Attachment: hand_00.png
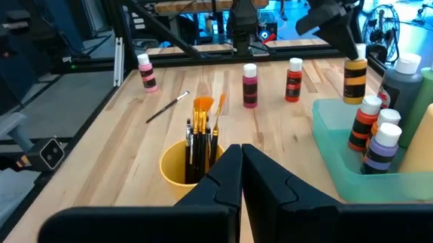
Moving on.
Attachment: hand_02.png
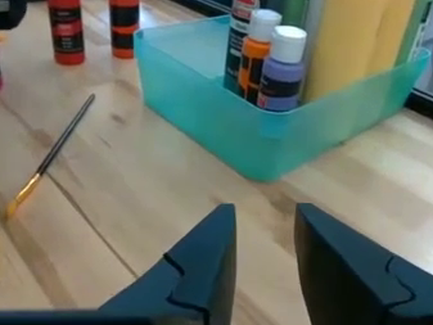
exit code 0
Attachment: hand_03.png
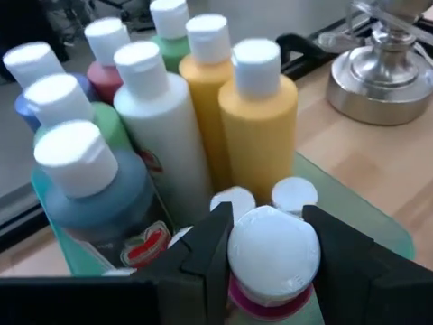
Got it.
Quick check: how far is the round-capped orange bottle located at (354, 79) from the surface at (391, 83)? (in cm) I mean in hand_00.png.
5
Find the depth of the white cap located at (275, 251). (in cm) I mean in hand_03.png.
8
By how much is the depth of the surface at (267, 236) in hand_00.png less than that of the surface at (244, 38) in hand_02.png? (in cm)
30
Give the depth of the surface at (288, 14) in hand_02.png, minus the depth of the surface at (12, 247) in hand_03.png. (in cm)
11
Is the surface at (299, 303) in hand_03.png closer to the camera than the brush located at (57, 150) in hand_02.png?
yes
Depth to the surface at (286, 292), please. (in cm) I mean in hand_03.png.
8
